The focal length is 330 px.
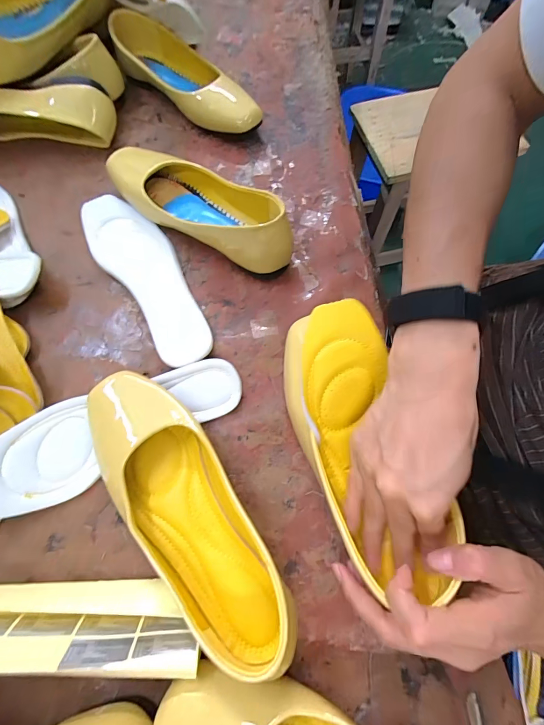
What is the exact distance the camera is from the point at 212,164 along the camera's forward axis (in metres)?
0.43

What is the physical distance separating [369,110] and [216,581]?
0.93 m

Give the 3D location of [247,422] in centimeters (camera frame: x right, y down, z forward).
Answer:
(-2.2, 5.5, 30.7)

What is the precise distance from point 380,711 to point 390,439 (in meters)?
0.20

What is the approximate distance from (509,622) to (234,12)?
2.760 ft

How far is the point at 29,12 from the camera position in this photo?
0.41 metres

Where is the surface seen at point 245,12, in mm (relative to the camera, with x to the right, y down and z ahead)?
(-45, -580, 549)

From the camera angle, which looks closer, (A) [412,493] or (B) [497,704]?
(A) [412,493]

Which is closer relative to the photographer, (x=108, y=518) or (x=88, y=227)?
(x=108, y=518)

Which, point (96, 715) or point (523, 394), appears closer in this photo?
point (96, 715)

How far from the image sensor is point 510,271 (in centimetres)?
38.7

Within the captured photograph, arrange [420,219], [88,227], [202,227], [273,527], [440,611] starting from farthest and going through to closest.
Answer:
[88,227]
[202,227]
[273,527]
[420,219]
[440,611]

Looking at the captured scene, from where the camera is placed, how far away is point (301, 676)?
241 mm

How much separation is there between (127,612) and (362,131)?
0.92 metres

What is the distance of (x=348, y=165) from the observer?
1.379ft

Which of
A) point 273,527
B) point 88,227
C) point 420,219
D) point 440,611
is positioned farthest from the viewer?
point 88,227

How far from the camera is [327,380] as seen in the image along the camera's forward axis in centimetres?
26.8

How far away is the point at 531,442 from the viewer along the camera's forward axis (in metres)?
0.30

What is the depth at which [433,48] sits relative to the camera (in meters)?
1.59

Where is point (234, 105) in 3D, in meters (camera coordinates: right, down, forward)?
(-0.047, -0.324, 0.416)

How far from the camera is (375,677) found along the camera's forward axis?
0.795 ft

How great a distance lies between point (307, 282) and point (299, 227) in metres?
0.08

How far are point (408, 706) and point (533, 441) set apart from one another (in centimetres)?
22.9
